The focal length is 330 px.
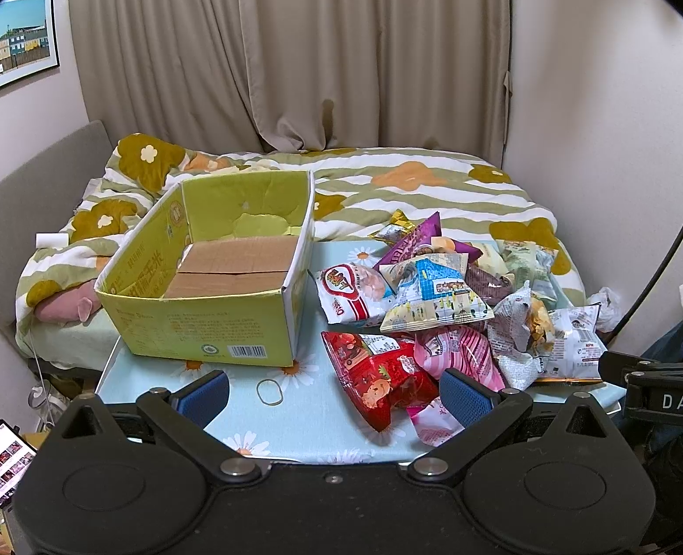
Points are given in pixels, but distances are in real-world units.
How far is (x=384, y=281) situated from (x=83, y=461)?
384 millimetres

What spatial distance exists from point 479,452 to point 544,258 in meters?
0.492

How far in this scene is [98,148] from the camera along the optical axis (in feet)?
3.983

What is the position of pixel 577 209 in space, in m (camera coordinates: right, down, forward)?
(0.862, -0.265, 0.951)

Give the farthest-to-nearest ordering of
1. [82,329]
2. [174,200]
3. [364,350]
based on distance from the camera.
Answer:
1. [82,329]
2. [174,200]
3. [364,350]

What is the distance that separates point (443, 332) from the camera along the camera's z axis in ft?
1.067

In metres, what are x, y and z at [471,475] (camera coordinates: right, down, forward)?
(0.026, 0.039, 0.053)

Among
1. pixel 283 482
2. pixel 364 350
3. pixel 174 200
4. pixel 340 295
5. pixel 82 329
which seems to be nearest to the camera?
pixel 283 482

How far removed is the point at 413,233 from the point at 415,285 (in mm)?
122

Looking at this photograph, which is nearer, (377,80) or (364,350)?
(364,350)

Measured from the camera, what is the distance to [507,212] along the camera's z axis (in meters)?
0.982

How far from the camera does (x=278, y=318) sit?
0.324 m

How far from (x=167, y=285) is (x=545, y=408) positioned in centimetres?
52.6

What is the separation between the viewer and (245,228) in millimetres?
573

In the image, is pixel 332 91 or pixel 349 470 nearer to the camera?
pixel 349 470

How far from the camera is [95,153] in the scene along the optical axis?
1196mm

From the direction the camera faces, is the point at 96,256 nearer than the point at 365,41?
Yes

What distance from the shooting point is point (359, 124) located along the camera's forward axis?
1432 mm

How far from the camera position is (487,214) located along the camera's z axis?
0.977 m

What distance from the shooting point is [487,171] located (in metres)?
1.225

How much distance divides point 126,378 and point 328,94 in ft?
4.407

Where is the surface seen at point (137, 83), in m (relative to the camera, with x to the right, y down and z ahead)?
(-0.990, -0.978, 1.166)

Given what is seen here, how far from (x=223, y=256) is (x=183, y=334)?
0.231m
